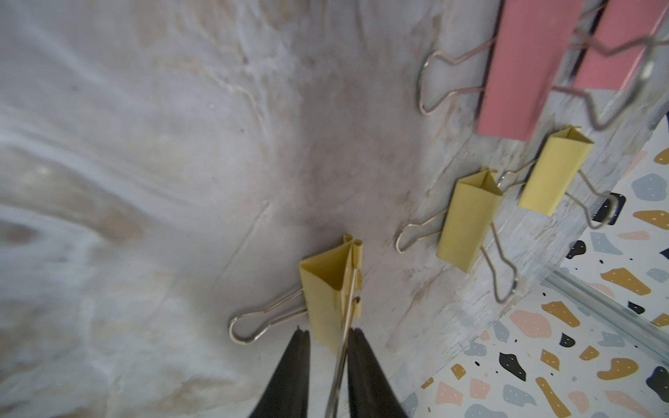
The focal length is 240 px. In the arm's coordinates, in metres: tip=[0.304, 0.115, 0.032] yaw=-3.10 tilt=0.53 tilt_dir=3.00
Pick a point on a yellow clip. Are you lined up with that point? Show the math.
Yellow clip: at (326, 293)
Where the gripper would land: (316, 313)
Error right in the image ≈ 0.003 m
Error up in the image ≈ 0.018 m
Image right, in the arm's axes = (cos(yaw), sin(yaw)) = (cos(-3.10), sin(-3.10)) = (-0.999, -0.042)
Image up, in the arm's axes = (-sin(yaw), cos(yaw)) = (0.042, -0.999)
Move = error right · image right + error up · image up = 0.003 · (-0.999, -0.042) + 0.018 · (0.042, -0.999) = (-0.002, -0.018) m
Target = tip + move = (0.304, 0.115) + (-0.002, -0.018) = (0.302, 0.097) m
Length of the move = √((-0.002)² + (-0.018)²) = 0.018 m
Lined up (within 0.02 m)? 0.018 < 0.02, so yes
